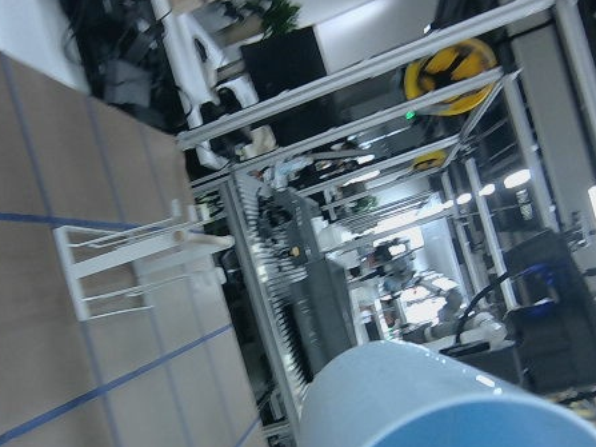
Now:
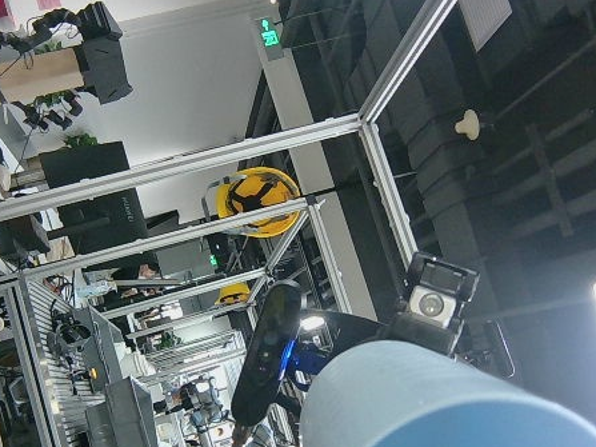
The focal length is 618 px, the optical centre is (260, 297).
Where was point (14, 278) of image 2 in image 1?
[226, 173]
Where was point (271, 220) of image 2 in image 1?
[462, 96]
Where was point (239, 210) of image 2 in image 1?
[429, 88]
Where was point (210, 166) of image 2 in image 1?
[397, 70]
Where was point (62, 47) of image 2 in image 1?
out of view
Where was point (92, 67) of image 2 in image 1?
out of view
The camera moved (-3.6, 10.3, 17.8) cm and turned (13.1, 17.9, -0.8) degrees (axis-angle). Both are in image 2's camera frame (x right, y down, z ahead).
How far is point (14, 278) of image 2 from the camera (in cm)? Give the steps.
In image 1: (226, 173)
Lens distortion: small
With the camera's turn undone = (226, 173) rotated by (-13.1, -17.9, 0.8) degrees = (25, 312)
Shift in y = 312 - 278 = 34 px
Pixels from centre = 312 - 297 = 15 px
Depth = (focal length * move down - pixels from centre * move ahead) / shift = (618 * 10.3 - 15 * 17.8) / 34 = (6365.4 - 267) / 34 = 6098.4 / 34 = 179.4 cm
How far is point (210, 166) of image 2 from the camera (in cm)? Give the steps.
In image 1: (397, 70)
Lens distortion: small
With the camera's turn undone = (397, 70) rotated by (-13.1, -17.9, 0.8) degrees = (201, 225)
Shift in y = 225 - 166 = 59 px
Pixels from centre = 225 - 297 = -72 px
Depth = (focal length * move down - pixels from centre * move ahead) / shift = (618 * 10.3 - (-72) * 17.8) / 59 = (6365.4 - (-1281.6)) / 59 = 7647 / 59 = 129.6 cm
